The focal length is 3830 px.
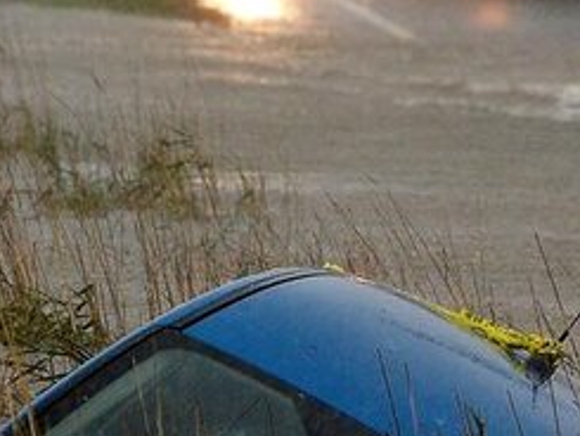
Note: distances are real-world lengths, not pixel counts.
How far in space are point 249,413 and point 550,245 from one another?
4.91 meters

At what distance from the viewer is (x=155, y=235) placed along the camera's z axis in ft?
36.2

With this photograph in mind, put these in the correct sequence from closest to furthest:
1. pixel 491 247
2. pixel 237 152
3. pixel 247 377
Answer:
1. pixel 247 377
2. pixel 491 247
3. pixel 237 152

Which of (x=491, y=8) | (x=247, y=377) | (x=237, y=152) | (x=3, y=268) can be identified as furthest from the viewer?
(x=491, y=8)

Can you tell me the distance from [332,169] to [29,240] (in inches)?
126

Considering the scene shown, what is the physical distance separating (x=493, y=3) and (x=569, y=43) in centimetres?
229

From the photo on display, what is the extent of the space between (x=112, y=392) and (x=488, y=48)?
11924 millimetres

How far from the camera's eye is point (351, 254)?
1113 cm

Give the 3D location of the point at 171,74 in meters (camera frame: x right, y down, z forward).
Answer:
(-0.53, -0.64, 17.07)

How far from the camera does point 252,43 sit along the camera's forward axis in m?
19.0

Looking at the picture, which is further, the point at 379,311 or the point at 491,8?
the point at 491,8

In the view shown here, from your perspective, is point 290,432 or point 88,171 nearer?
point 290,432

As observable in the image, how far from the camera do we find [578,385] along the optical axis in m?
8.11

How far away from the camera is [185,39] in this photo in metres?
18.9

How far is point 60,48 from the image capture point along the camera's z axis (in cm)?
1779

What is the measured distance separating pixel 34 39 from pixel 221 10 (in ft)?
8.71

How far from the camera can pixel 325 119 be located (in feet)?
51.6

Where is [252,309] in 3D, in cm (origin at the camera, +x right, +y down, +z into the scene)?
(-7, 18, 749)

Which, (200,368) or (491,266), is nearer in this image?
(200,368)

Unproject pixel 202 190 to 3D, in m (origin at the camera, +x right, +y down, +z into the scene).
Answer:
(-0.29, -0.09, 12.55)

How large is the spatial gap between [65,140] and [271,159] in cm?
101

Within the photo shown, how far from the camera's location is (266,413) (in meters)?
7.38

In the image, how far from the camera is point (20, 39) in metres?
17.8
